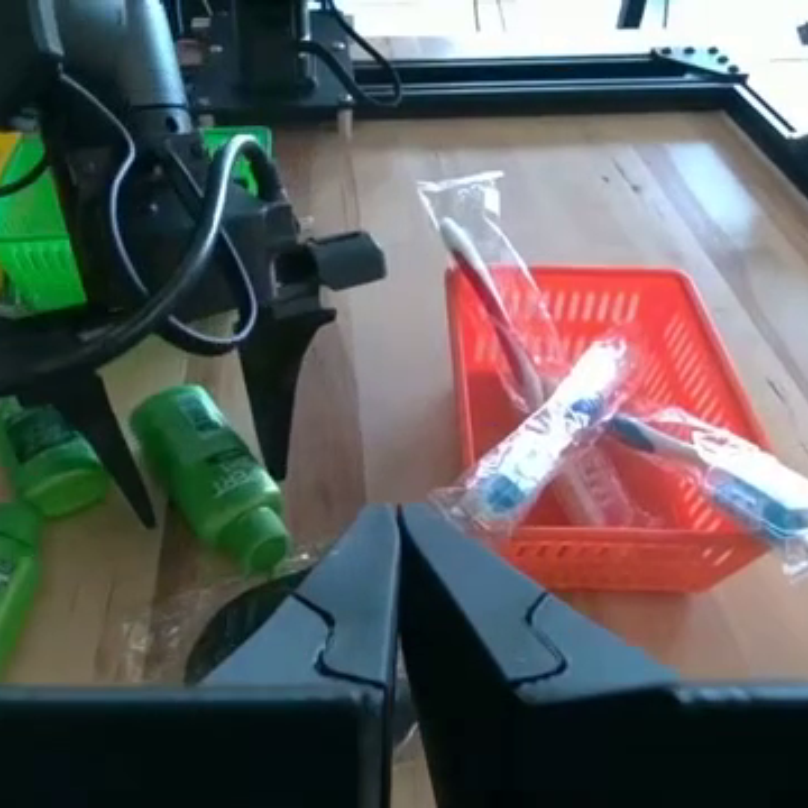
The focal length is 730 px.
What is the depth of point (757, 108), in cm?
54.4
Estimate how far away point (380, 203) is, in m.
0.487
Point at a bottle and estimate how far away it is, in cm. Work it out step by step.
Pixel: (203, 467)
Endpoints: (177, 508), (251, 453)
Size in pixels = √((251 − 177)² + (508 − 453)²) = 92 px
Physical size ≈ 3.6 cm
Distance = focal length × physical size / size in pixels = 730 × 3.6 / 92 = 28.6 cm
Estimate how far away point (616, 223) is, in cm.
46.9
